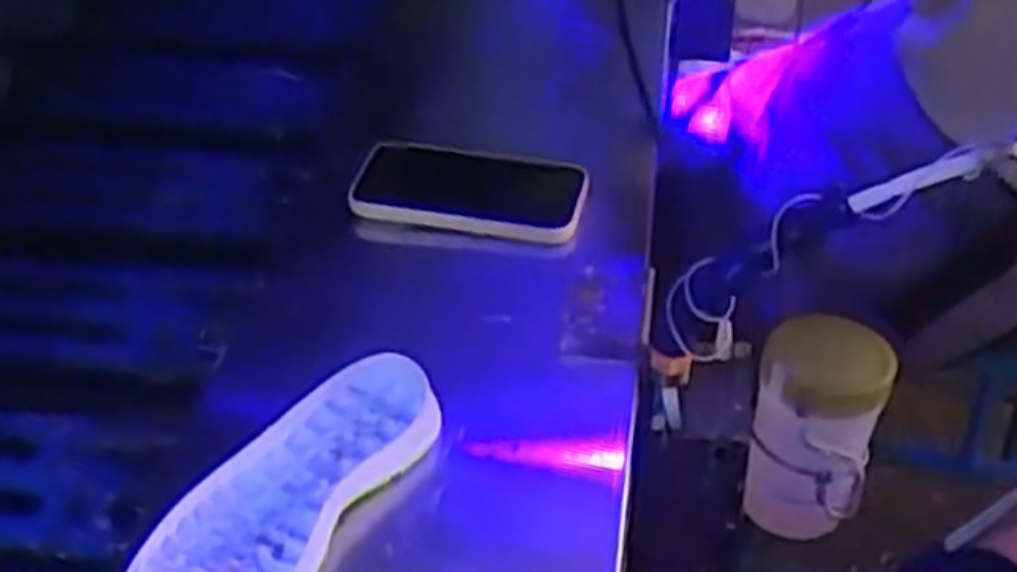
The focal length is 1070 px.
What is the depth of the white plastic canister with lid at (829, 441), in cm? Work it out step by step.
Endpoints: (839, 316), (776, 536)
Physical span ≈ 14.4 cm
Span in pixels = √((839 − 776)² + (536 − 316)²) = 229 px
Depth = focal length × physical span / span in pixels = 1070 × 14.4 / 229 = 67.3 cm
